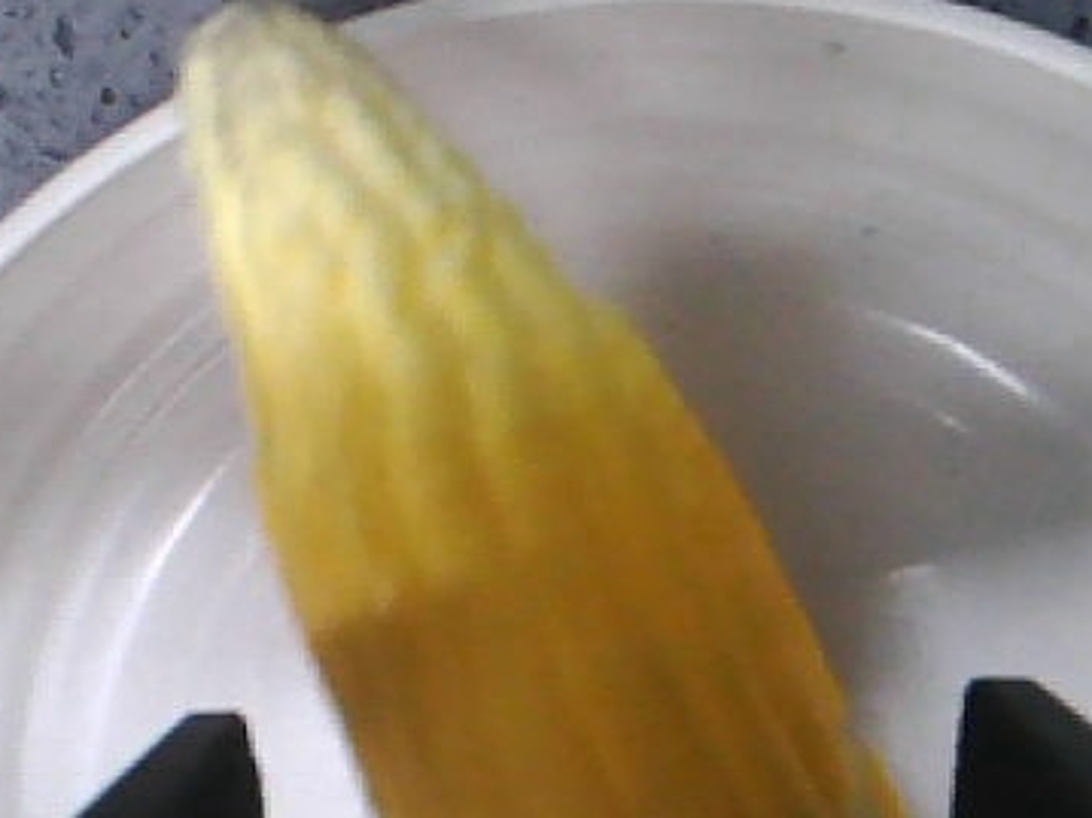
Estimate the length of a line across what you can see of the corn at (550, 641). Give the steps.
Actual size ≈ 3.7 cm
Endpoints: (348, 722), (772, 553)
Apparent size = √((772 - 348)² + (722 - 553)²) = 456 px
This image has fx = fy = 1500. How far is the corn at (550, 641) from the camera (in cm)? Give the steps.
Depth = focal length · actual size / apparent size = 1500 · 3.7 / 456 = 12.2 cm
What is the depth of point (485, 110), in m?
0.146
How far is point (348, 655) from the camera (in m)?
0.120
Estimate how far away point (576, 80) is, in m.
0.145
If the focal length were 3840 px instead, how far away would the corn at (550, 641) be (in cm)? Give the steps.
Depth = focal length · actual size / apparent size = 3840 · 3.7 / 456 = 31.2 cm
